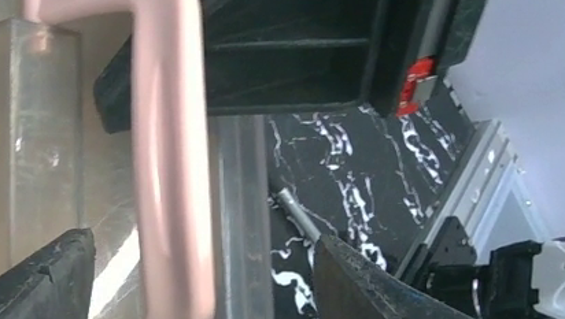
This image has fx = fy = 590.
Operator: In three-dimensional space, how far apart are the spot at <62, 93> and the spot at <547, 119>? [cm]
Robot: 76.7 cm
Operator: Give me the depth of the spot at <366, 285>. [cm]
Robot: 10.7 cm
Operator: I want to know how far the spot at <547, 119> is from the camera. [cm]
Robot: 81.5 cm
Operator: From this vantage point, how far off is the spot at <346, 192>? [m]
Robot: 0.604 m
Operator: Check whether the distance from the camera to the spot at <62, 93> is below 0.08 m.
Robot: nope
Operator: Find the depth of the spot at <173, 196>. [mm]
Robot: 141 mm
